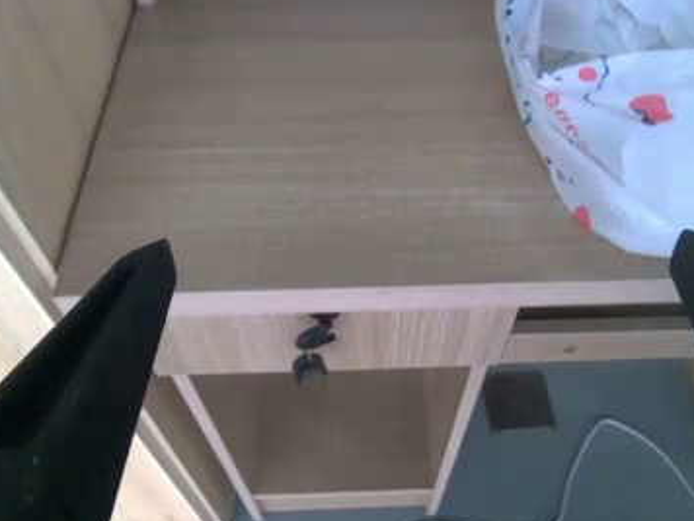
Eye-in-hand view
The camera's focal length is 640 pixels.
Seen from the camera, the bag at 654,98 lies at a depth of 0.376 m.
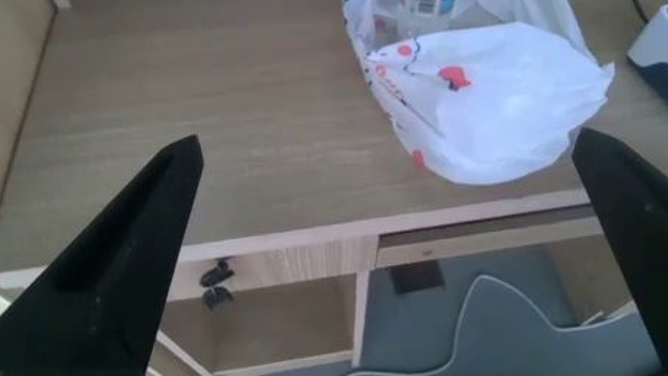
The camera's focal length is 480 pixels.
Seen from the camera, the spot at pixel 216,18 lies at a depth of 0.536 m.
